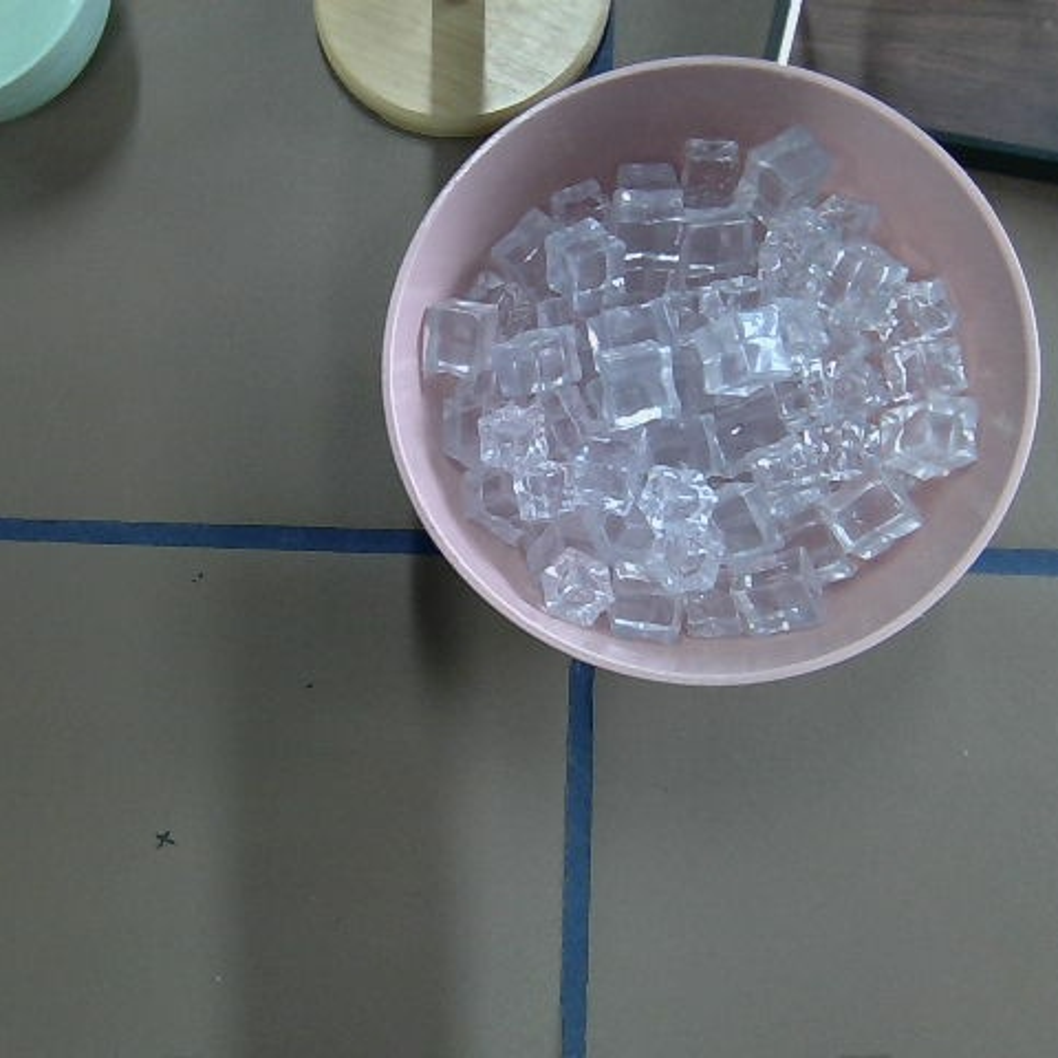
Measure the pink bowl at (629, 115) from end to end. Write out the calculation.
Physical size ≈ 20.5 cm
Edge pixels: (384, 371), (1039, 371)
Size in the image = 1039 − 384 = 655 px
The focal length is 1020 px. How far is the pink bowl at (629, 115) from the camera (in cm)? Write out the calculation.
Distance from the camera = focal length × physical size ÷ size in the image = 1020 × 20.5 ÷ 655 = 31.9 cm
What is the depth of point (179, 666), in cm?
42.5
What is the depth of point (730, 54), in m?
0.434
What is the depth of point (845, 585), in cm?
34.9
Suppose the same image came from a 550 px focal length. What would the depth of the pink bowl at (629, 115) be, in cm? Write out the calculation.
Distance from the camera = focal length × physical size ÷ size in the image = 550 × 20.5 ÷ 655 = 17.2 cm
